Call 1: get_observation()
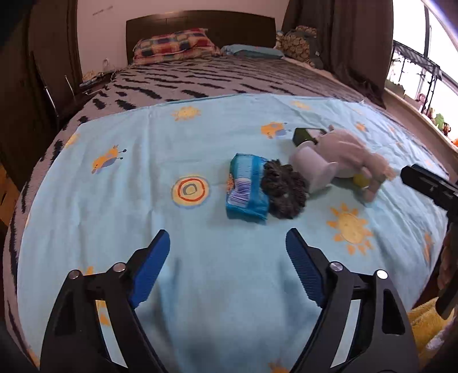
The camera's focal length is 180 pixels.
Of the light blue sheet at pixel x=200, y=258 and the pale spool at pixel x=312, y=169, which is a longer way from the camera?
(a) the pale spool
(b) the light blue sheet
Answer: (a)
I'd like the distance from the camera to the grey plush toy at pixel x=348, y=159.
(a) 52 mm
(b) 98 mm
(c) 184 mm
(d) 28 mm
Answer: (c)
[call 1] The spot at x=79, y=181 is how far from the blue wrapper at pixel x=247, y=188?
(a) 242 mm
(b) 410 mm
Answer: (a)
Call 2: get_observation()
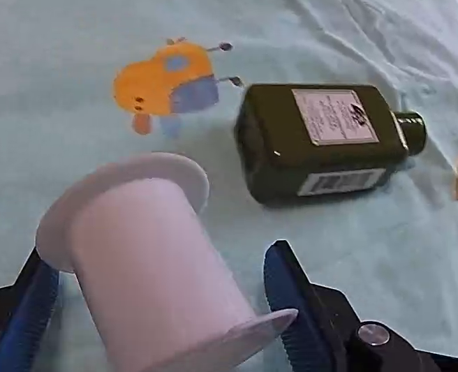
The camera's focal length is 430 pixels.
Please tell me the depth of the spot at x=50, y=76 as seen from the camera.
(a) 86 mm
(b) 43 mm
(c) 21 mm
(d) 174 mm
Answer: (d)
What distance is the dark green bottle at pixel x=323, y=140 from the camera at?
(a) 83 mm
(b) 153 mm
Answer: (b)
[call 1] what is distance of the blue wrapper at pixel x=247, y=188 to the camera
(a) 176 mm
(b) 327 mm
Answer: (a)
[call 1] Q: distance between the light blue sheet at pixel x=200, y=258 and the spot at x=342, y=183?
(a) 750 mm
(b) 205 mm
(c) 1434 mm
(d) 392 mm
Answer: (b)
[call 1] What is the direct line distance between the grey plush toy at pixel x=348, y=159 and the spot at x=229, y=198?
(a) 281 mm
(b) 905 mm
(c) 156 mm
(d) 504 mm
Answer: (c)
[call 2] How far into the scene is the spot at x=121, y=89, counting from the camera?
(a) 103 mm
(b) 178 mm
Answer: (b)
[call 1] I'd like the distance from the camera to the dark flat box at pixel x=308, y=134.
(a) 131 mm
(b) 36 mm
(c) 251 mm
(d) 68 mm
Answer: (c)
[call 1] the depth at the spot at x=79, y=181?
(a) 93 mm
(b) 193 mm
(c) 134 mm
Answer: (b)
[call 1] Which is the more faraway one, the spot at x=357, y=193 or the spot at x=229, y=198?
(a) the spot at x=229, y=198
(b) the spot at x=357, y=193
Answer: (b)
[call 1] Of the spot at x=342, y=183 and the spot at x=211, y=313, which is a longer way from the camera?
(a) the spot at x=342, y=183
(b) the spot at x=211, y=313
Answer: (a)
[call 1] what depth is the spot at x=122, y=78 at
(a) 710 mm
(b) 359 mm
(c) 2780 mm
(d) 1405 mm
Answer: (a)
